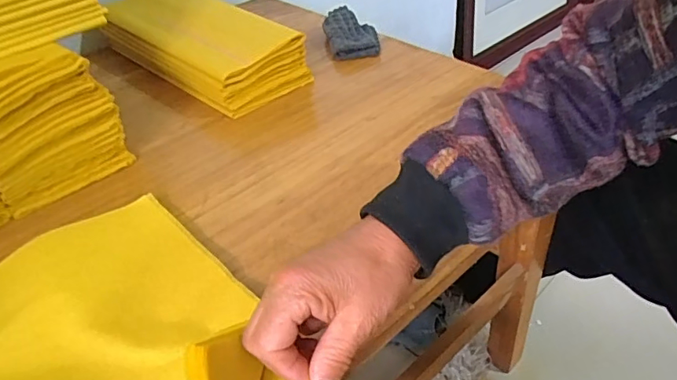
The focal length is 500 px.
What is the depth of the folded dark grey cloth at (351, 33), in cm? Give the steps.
Endpoints: (323, 34), (377, 34)
Actual size ~ 7.7 cm
Size in pixels = 377 - 323 = 54 px
Distance from the camera = focal length * actual size / size in pixels = 500 * 7.7 / 54 = 71.3 cm
